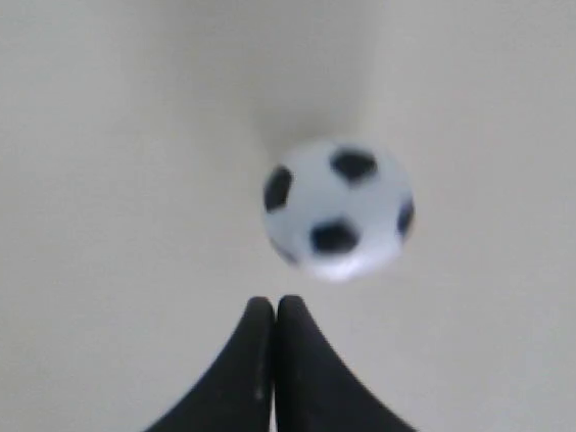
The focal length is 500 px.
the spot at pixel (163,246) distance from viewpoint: 12.9cm
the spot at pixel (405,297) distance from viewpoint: 15.0cm
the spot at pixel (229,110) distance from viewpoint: 11.8cm
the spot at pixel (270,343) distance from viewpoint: 9.4cm
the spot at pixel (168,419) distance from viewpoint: 7.0cm
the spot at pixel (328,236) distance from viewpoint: 13.3cm
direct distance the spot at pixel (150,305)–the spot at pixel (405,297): 7.3cm
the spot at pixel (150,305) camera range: 13.5cm
